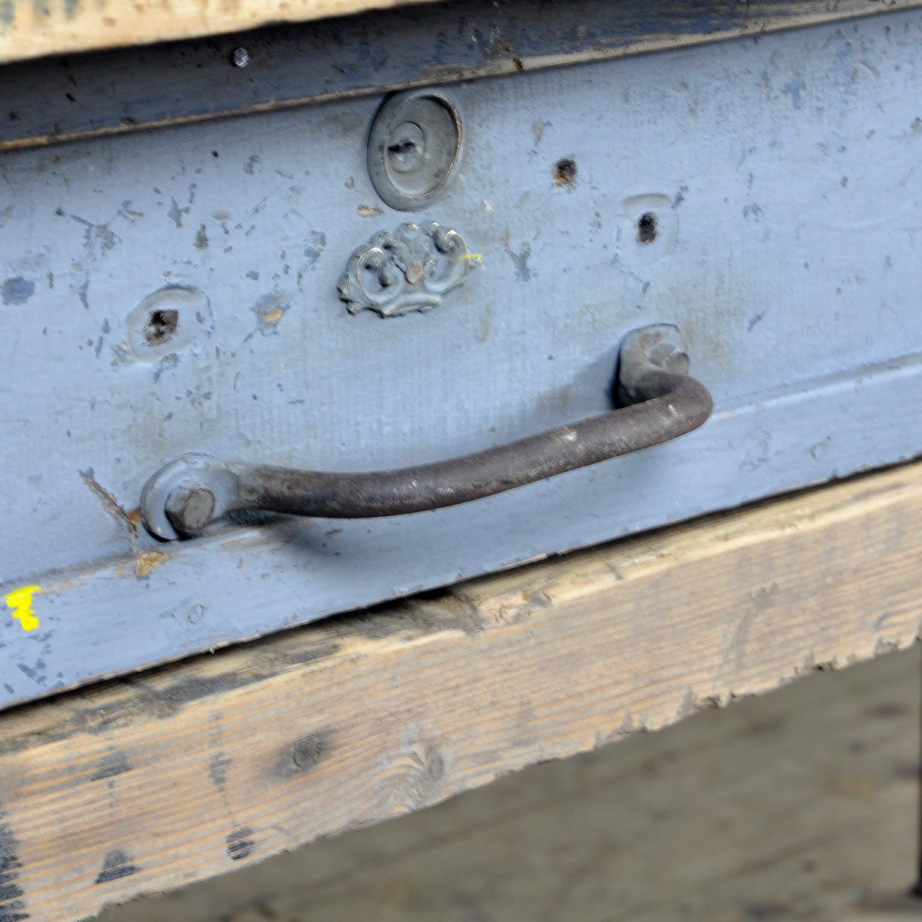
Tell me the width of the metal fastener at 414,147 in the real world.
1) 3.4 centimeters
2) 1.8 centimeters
1
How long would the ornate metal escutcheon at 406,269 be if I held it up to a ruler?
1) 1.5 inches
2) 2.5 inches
1
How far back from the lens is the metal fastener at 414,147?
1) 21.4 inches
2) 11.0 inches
1
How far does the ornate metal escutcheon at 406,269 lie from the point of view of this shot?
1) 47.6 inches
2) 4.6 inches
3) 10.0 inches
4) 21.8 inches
4
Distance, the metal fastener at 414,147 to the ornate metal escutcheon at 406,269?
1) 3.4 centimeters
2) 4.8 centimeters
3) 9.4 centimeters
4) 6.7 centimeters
1
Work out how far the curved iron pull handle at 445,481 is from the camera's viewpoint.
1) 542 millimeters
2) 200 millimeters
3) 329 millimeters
1
